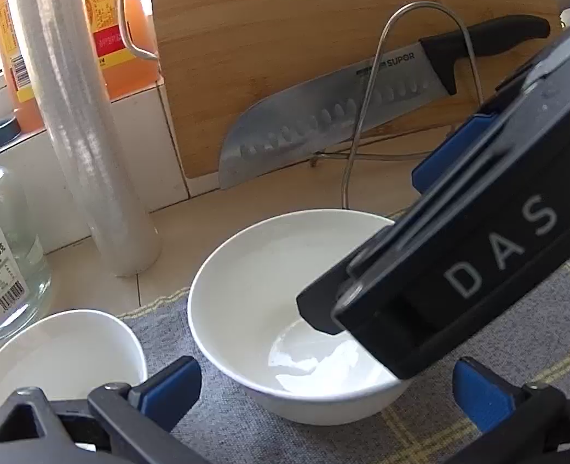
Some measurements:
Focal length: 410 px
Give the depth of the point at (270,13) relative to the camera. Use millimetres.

252 mm

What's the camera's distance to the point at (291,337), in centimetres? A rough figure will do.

20 cm

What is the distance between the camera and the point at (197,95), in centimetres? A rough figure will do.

26 cm

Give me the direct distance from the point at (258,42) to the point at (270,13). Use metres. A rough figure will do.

0.02 m

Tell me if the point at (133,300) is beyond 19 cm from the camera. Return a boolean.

true

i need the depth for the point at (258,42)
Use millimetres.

255 mm

